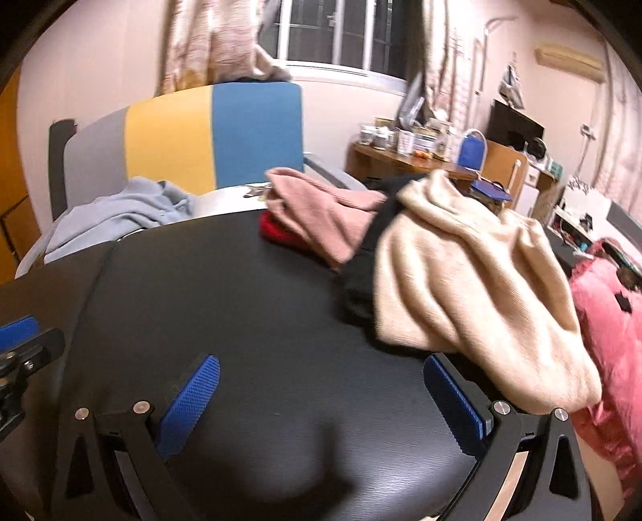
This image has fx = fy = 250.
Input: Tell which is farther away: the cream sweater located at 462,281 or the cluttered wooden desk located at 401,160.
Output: The cluttered wooden desk
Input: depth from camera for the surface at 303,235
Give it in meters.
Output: Around 0.360 meters
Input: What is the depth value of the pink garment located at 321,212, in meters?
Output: Around 0.352 meters
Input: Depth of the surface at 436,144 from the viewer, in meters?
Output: Around 1.089 meters
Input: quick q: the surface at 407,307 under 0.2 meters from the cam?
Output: No
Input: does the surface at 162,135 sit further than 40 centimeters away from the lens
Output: Yes
